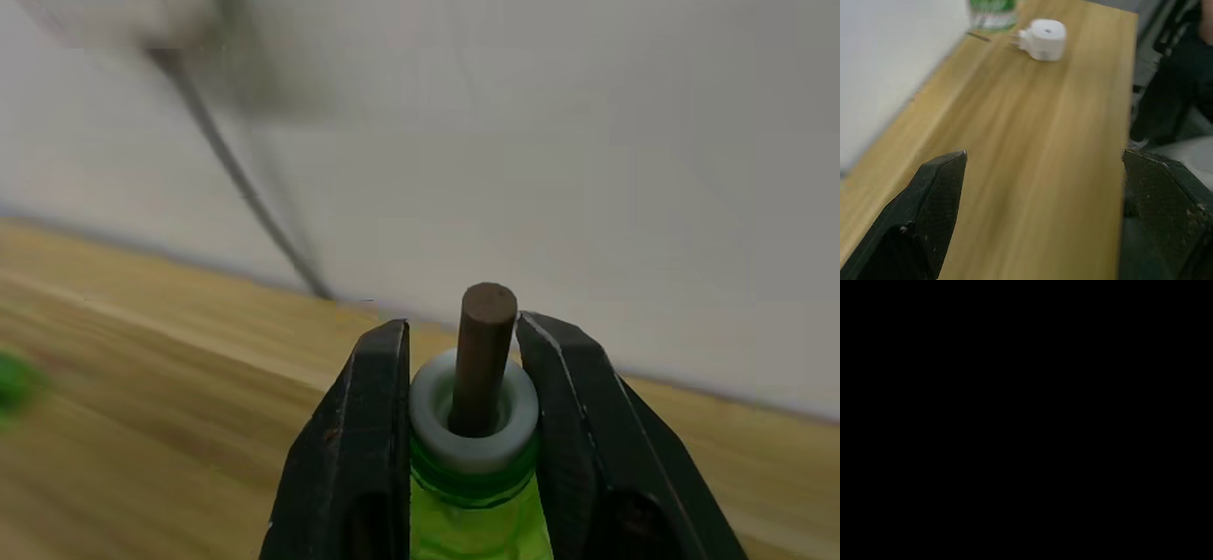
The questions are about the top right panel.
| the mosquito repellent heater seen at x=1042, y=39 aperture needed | 0.077 m |
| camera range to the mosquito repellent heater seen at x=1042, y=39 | 0.347 m |
